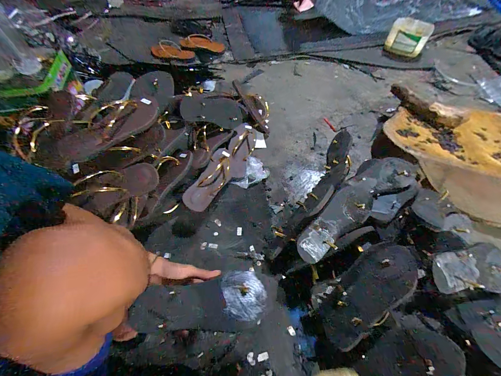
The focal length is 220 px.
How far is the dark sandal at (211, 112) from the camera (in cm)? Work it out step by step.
Edges: (179, 105), (243, 116)
Physical size ≈ 21.4 cm
Size in pixels = √((243 − 179)² + (116 − 105)²) = 65 px
Distance from the camera = focal length × physical size ÷ size in pixels = 220 × 21.4 ÷ 65 = 72.4 cm
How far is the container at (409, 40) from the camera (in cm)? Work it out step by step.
Edges: (389, 31), (426, 42)
Physical size ≈ 19.6 cm
Size in pixels = √((426 − 389)² + (42 − 31)²) = 39 px
Distance from the camera = focal length × physical size ÷ size in pixels = 220 × 19.6 ÷ 39 = 110.6 cm
